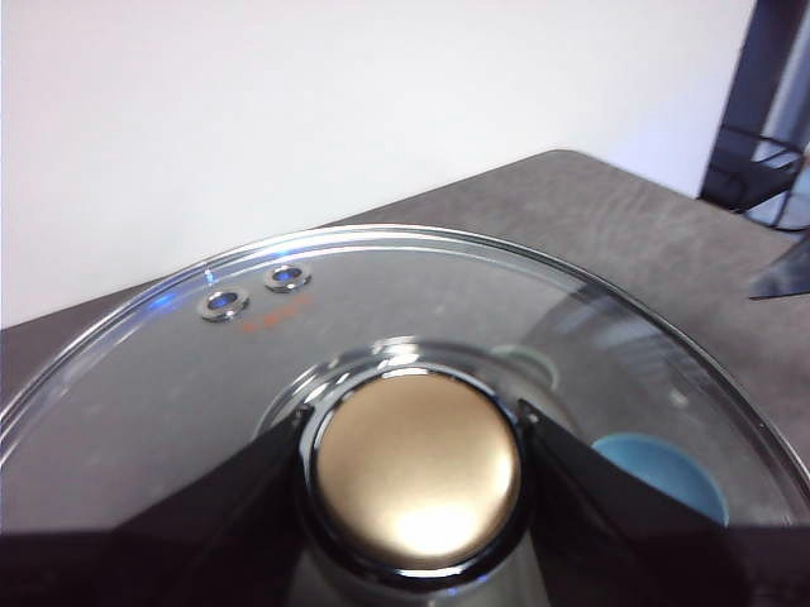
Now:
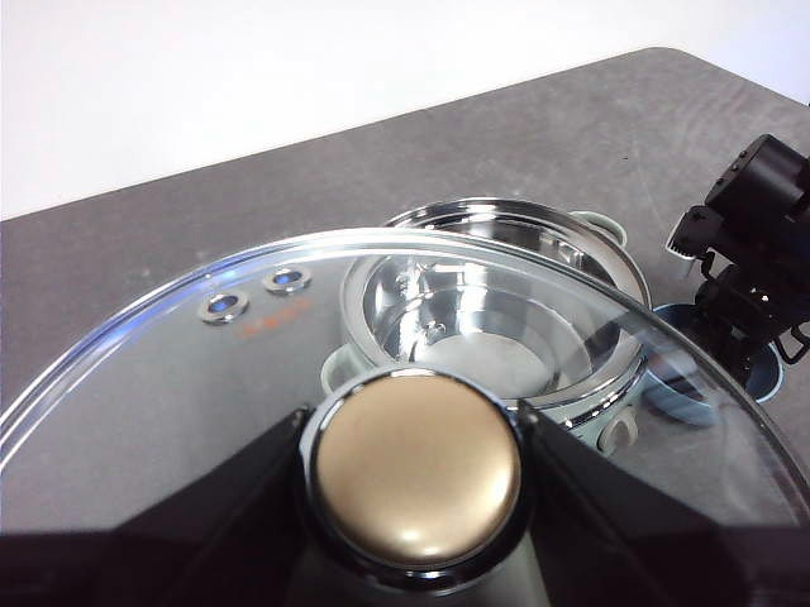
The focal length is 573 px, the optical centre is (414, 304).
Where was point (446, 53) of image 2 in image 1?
[356, 168]
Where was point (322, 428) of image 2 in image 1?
moved
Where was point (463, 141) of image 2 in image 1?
hidden
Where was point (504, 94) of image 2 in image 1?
[418, 202]
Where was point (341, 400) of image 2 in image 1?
moved
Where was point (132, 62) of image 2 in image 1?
[10, 200]
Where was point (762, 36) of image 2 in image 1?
[652, 132]
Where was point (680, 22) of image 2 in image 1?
[577, 126]
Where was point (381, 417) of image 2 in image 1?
moved
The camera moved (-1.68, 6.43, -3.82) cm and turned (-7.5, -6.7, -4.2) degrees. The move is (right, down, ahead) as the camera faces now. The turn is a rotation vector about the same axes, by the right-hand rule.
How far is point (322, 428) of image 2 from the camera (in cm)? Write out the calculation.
Same point in image 1: it moved, so can't triangulate
Depth ≈ 10.6 cm
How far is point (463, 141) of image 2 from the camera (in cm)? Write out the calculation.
Same point in image 1: hidden, so can't triangulate
Depth ≈ 88.4 cm
